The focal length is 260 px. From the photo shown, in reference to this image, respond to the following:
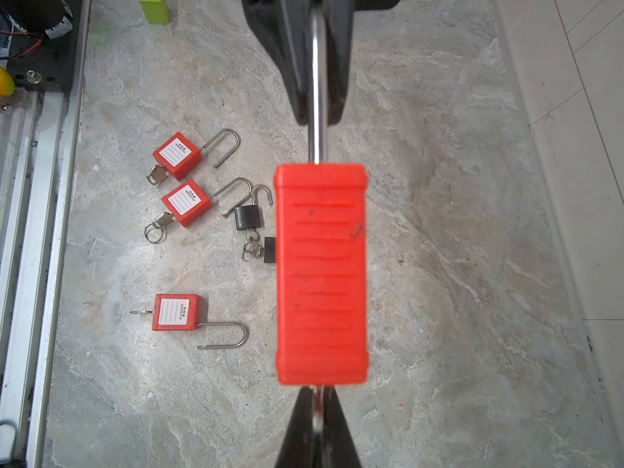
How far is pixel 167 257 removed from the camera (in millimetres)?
334

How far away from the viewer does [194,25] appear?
17.03 inches

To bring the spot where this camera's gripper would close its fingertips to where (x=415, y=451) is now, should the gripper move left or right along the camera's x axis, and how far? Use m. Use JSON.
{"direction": "right", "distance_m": 0.133}

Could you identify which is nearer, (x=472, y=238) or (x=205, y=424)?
(x=205, y=424)

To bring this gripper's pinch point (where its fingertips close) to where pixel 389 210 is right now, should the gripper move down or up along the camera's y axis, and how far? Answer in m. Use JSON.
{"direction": "up", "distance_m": 0.087}

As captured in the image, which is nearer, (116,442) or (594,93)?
(116,442)

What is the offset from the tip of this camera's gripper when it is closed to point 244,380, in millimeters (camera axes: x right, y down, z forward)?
(-80, 110, 218)

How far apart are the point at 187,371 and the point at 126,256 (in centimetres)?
15.4

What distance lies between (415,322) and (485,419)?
5.87 inches

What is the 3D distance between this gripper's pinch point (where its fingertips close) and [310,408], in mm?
14

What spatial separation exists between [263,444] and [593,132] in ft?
2.076

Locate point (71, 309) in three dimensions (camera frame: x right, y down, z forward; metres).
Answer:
(-0.282, 0.082, 0.302)

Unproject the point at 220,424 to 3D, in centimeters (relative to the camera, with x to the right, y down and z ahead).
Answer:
(-10.7, 20.7, 29.3)

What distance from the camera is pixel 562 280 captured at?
417mm

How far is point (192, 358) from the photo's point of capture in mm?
307

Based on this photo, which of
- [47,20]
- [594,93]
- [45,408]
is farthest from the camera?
[594,93]

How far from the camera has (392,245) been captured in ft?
1.267

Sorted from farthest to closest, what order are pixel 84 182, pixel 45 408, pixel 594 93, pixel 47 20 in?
1. pixel 594 93
2. pixel 47 20
3. pixel 84 182
4. pixel 45 408

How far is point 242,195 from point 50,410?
0.310 m

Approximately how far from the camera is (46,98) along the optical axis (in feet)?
1.192

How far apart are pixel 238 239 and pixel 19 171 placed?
0.914ft

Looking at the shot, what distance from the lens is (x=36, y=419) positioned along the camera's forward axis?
10.50 inches

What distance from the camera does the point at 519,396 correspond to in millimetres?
356

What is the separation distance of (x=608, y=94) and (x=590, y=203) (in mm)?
148

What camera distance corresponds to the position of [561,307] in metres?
0.404

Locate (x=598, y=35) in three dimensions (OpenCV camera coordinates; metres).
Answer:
(0.430, -0.278, 0.421)

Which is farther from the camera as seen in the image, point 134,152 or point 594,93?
point 594,93
